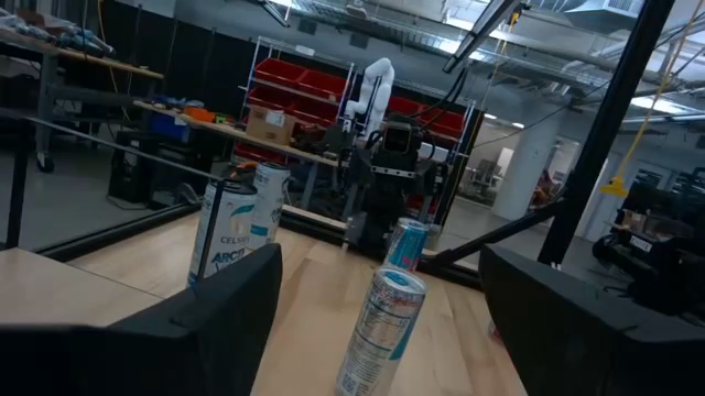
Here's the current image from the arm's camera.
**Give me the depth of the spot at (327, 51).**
4768 mm

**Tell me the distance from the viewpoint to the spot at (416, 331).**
523 mm

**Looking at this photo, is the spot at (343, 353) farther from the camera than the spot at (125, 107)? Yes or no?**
no

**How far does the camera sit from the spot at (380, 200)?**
760 mm

